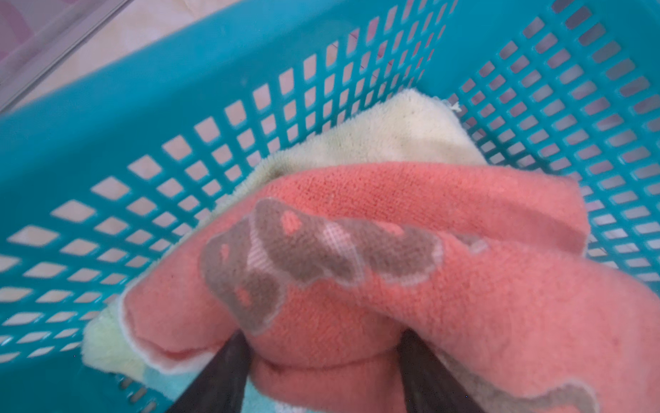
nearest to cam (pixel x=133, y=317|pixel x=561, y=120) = pixel x=133, y=317
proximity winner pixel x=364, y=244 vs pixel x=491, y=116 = pixel x=364, y=244
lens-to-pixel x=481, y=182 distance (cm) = 8.6
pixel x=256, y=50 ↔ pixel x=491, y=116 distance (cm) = 16.5
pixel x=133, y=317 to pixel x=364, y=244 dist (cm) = 9.6
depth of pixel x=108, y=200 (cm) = 7.2
